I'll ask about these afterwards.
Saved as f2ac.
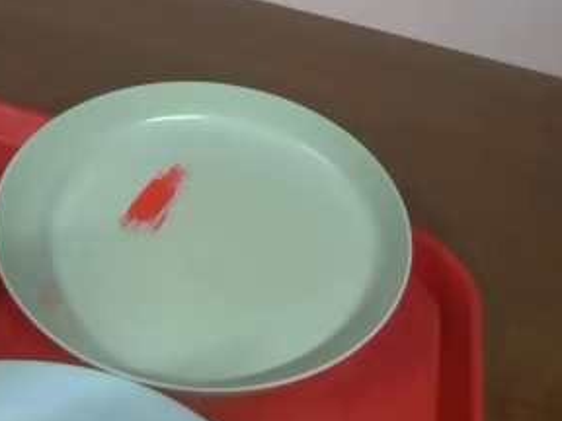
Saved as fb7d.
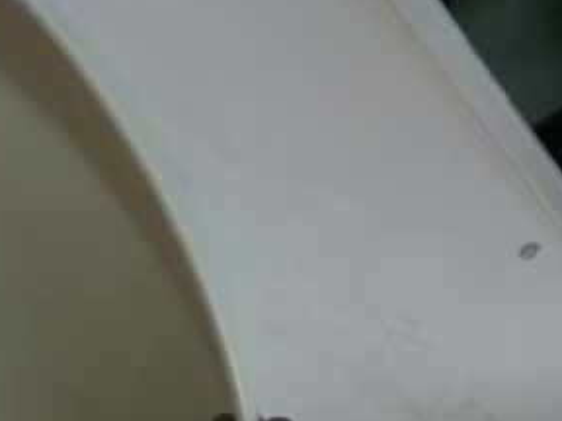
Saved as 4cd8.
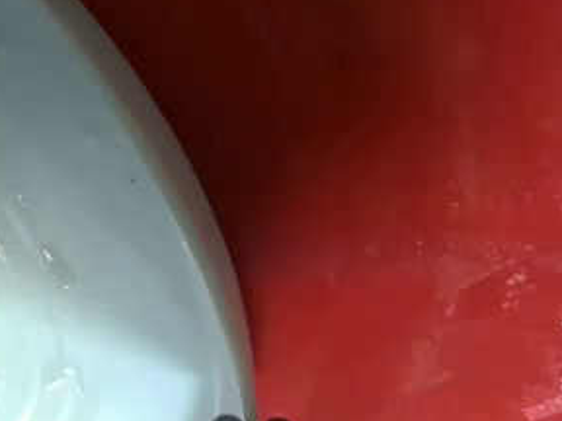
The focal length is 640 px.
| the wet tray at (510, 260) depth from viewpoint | 3.5 inches |
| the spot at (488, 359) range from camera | 3.8 inches |
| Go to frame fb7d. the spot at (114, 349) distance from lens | 4.5 inches |
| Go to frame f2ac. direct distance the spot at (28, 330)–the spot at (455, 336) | 7.2 inches |
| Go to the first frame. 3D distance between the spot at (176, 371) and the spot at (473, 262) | 7.1 inches |
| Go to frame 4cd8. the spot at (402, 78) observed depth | 3.2 inches |
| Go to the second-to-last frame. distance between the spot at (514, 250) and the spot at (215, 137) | 11.4 inches |
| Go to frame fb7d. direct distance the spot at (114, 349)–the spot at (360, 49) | 15.6 inches |
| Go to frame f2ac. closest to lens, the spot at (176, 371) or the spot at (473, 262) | the spot at (176, 371) |
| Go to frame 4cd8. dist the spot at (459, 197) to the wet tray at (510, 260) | 0.4 inches |
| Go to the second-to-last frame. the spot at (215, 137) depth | 19.9 inches |
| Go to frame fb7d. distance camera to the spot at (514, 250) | 23.0 inches |
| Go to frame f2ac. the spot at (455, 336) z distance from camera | 11.2 inches |
